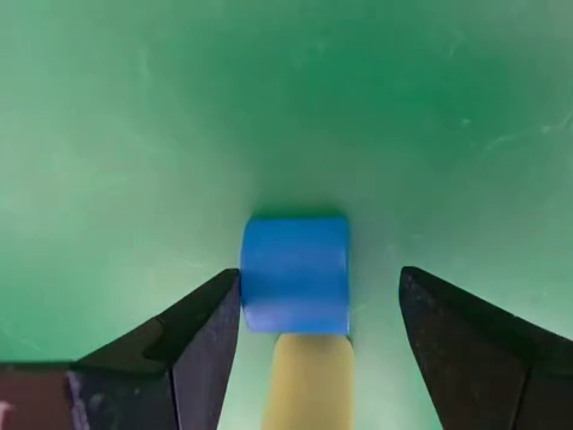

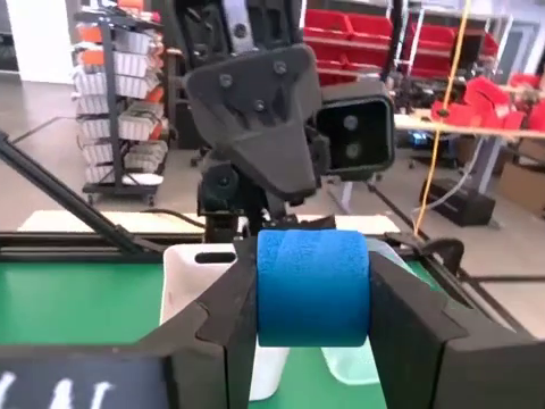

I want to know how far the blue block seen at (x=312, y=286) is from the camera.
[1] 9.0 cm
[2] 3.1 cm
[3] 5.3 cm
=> 1
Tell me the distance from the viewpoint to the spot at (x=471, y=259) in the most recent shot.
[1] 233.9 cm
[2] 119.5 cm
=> 1
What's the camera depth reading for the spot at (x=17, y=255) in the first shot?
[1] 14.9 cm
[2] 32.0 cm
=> 1
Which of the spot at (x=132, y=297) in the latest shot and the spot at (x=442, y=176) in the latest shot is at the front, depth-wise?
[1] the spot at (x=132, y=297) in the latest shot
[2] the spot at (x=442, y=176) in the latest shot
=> 1
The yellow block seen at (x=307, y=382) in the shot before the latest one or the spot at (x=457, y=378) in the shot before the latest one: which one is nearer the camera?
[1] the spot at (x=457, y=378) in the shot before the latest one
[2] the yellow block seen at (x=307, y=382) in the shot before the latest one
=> 1
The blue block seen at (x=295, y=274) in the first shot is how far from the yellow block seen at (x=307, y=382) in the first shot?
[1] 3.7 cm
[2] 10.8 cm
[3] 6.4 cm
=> 1
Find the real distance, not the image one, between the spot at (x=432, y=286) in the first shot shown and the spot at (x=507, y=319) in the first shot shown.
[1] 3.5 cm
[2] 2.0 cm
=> 2
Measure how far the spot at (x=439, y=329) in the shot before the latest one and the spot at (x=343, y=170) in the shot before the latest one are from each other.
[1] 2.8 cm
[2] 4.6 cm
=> 2
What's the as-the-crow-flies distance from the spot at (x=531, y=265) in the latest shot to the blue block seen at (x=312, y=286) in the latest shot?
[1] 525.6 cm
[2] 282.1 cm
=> 2
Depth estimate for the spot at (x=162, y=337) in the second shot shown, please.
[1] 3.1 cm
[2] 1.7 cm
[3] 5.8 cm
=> 3
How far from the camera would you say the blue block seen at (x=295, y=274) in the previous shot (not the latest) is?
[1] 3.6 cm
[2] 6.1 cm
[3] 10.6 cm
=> 3
